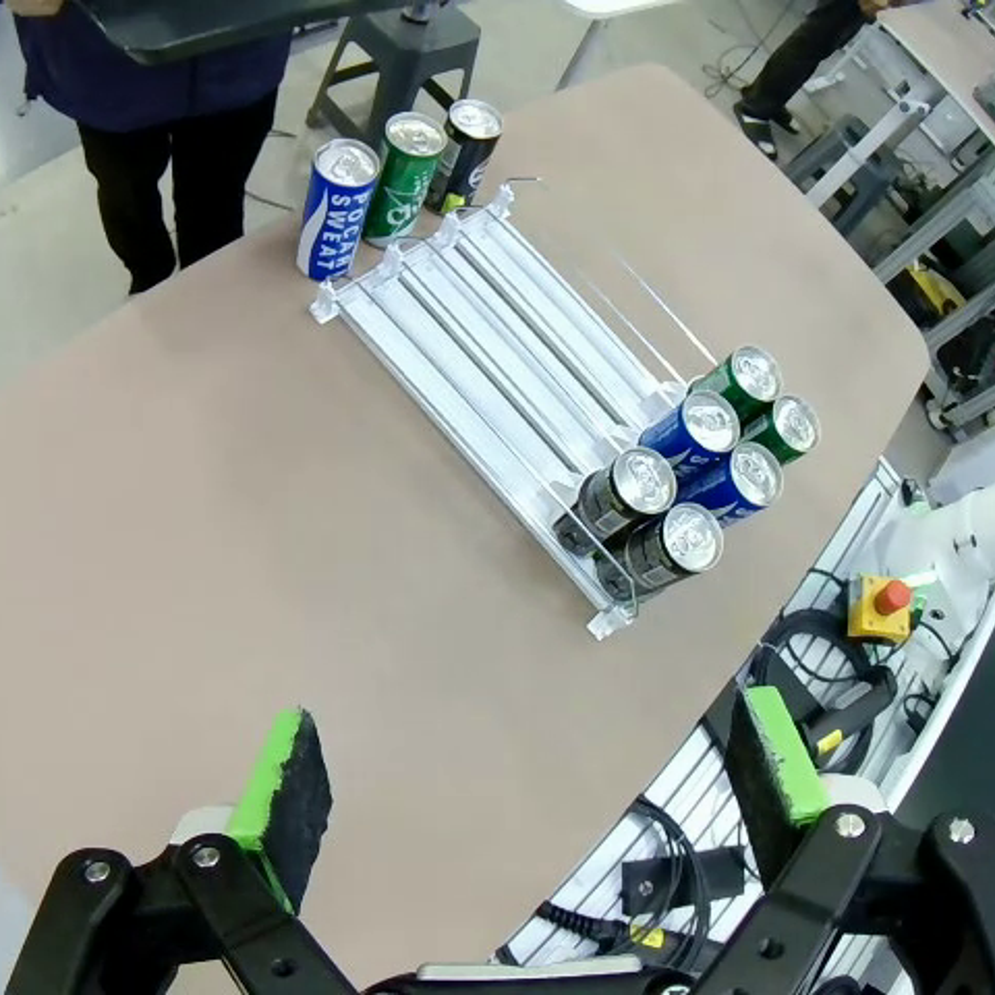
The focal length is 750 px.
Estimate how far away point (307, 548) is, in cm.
56.9
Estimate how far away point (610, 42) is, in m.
2.388
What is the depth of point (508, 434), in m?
0.646
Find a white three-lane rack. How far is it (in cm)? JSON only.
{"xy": [467, 316], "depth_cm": 67.5}
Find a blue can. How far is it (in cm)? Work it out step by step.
Position in the image: (693, 436)
Edges: (673, 410), (716, 460)
Span in pixels = sqrt((716 - 673)^2 + (460 - 410)^2) = 66 px
Real span: about 5.0 cm
Distance from the camera = focal length * real span / span in pixels = 750 * 5.0 / 66 = 56.8 cm
